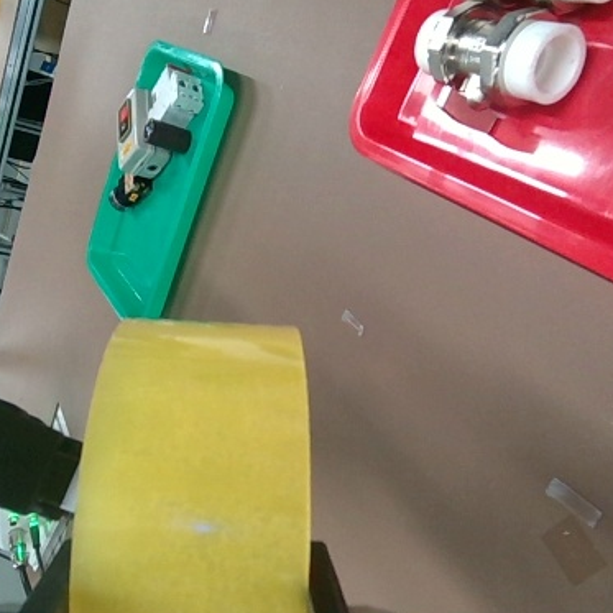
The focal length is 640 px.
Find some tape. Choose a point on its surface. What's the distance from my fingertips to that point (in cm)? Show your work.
Where the fingertips would meet: at (198, 576), depth ~ 16.4 cm
Tape: at (191, 531), depth ~ 13.8 cm
Forward = object depth - fingertip depth = 13.8 - 16.4 = -2.6 cm
Right of the fingertips ~ 0.0 cm
Down from the fingertips ~ -1.9 cm
Straight-line distance = sqrt(forward**2 + right**2 + down**2) = sqrt((-2.6)**2 + 0.0**2 + (-1.9)**2) = 3.2 cm
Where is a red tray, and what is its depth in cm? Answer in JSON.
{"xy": [589, 178], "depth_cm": 35.1}
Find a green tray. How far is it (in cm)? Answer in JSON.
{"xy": [135, 247], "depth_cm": 87.8}
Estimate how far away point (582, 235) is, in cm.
33.4
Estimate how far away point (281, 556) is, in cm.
13.6
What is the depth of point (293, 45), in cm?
62.1
